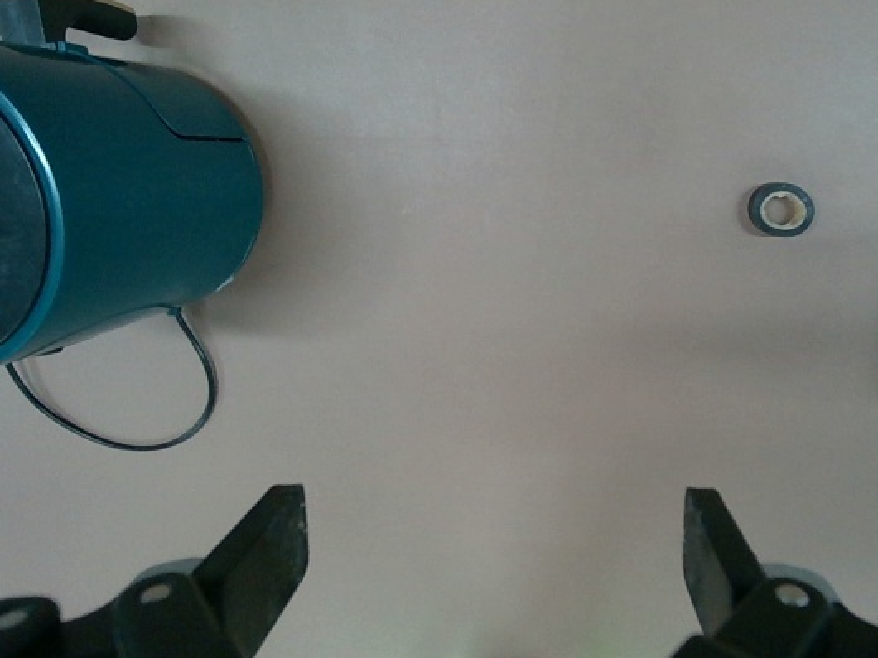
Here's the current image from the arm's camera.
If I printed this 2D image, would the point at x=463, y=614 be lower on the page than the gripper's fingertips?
yes
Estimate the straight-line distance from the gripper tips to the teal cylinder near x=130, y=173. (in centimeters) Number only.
40.1
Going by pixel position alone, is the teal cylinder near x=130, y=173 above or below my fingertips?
above
